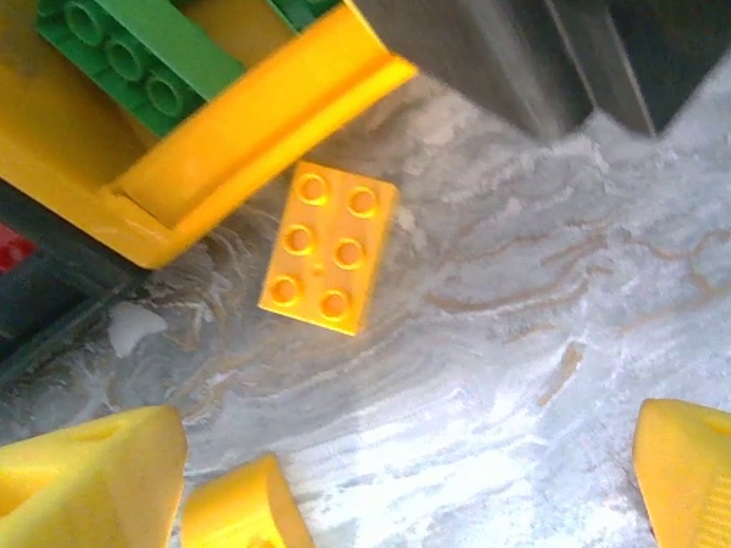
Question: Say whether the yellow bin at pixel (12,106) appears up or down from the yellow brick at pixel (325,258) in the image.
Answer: up

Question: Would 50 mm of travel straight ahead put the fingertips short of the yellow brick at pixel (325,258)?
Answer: yes

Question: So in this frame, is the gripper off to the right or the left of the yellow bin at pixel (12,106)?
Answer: right

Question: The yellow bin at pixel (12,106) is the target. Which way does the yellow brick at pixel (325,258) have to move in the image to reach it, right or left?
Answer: left

